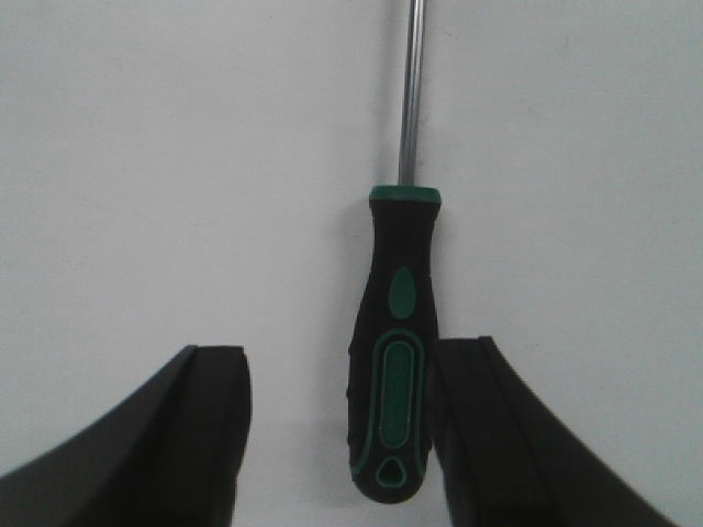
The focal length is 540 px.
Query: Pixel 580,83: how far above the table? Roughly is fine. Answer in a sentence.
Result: It's 0 cm up.
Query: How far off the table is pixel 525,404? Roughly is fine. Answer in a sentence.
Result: It's 13 cm up.
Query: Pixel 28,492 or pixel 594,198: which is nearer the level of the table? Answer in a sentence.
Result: It's pixel 594,198.
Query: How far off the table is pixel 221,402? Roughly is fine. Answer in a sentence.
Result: Its height is 12 cm.
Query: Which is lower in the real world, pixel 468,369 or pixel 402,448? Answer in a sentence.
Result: Pixel 402,448 is lower.
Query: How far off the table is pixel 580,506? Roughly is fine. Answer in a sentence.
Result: Its height is 15 cm.
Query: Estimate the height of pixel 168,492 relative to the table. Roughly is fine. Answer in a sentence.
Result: Its height is 14 cm.
